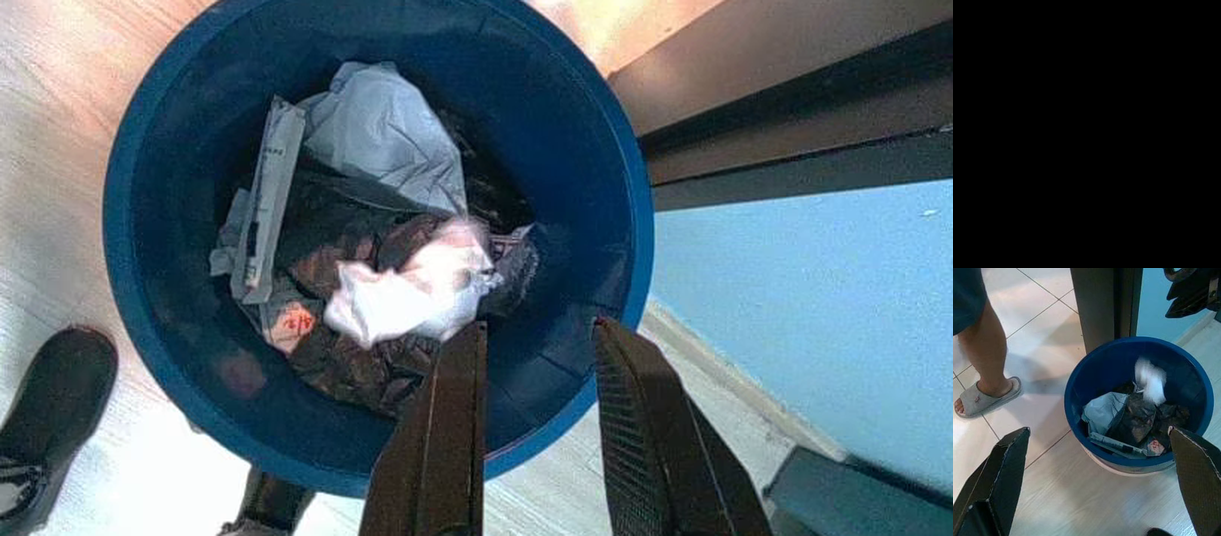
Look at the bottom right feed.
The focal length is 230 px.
Q1. How wide should I open the fingers to get around the crumpled white paper @ [1151, 379]?
A1. Around 78 mm, I'd say.

Q2. Camera-to-crumpled white paper @ [1151, 379] range?
A2. Looks like 575 mm.

